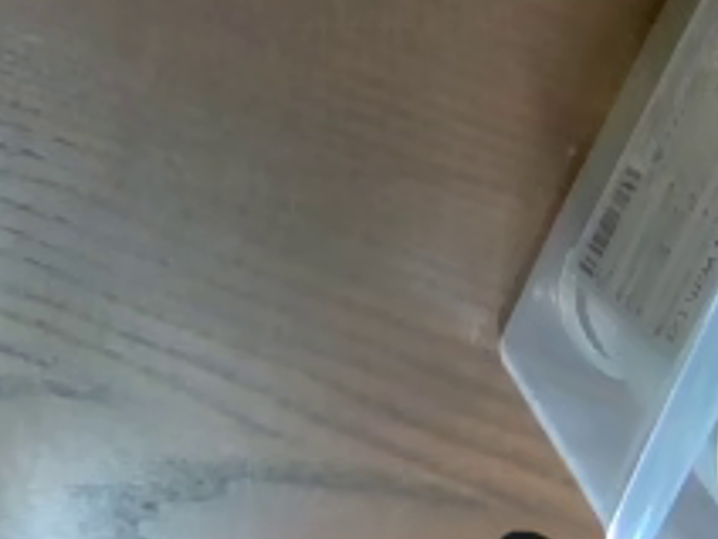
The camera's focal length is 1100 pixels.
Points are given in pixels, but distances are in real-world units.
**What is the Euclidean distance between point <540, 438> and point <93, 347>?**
around 12.4 cm

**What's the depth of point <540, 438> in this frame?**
around 32.1 cm

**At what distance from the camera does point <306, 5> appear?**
around 26.6 cm

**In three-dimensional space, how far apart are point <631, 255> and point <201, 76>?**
around 10.4 cm

